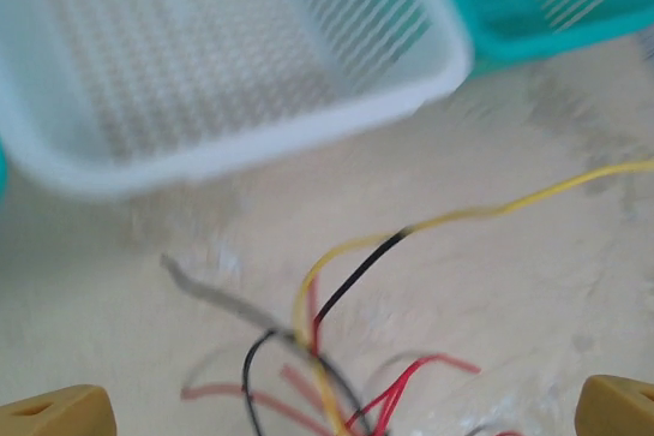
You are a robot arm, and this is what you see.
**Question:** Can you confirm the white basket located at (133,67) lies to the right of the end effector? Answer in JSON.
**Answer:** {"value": false}

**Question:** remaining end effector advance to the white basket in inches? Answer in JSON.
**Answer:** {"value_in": 10.6}

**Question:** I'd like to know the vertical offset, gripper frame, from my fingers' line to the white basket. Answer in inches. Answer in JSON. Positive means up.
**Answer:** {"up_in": 1.2}

